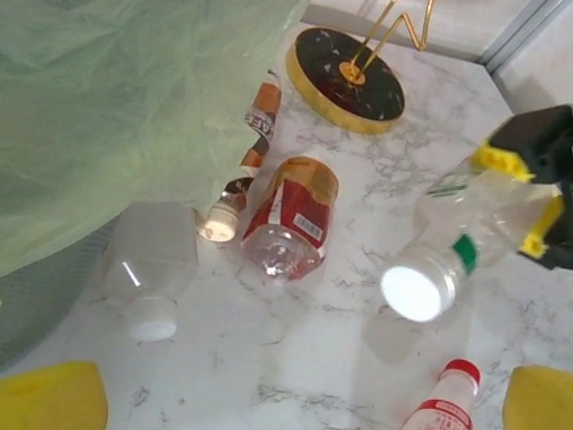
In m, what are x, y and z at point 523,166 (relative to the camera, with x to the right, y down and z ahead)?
(0.145, -0.029, 0.310)

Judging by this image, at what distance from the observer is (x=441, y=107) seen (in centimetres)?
71.2

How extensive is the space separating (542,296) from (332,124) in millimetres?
308

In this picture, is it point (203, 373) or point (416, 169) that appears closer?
point (203, 373)

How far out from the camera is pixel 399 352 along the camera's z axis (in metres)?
0.438

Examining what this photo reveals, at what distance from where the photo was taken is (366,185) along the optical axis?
0.544 metres

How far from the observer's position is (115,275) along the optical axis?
32.1 cm

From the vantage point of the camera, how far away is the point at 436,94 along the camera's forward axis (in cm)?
72.3

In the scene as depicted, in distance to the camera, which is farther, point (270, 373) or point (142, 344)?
point (270, 373)

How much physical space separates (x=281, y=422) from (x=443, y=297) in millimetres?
156

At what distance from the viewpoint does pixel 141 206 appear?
1.128 ft

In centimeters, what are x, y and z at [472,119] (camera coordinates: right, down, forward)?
(26.6, -13.6, 73.4)

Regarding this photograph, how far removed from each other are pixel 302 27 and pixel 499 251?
43.8 cm

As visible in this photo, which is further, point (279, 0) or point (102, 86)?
point (279, 0)

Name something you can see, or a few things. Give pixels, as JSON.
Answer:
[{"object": "clear white-capped bottle", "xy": [455, 244]}]

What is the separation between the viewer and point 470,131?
0.712m

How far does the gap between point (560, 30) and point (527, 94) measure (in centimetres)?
10.6

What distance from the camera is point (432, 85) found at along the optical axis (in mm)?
734
